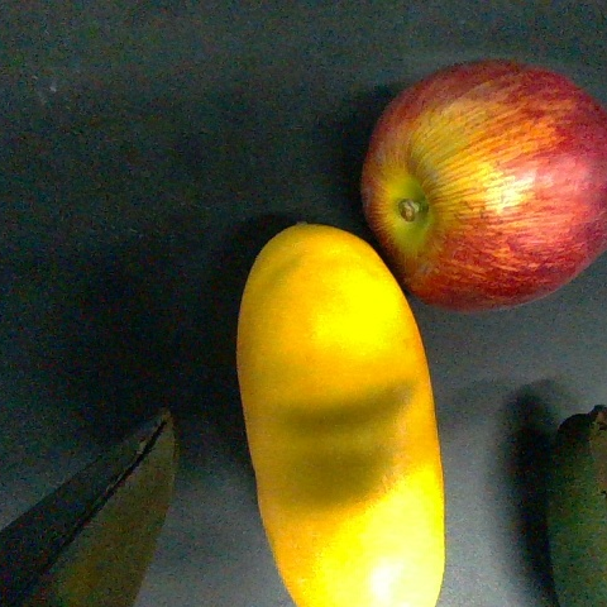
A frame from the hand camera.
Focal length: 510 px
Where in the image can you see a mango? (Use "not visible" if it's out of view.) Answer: [339, 419]
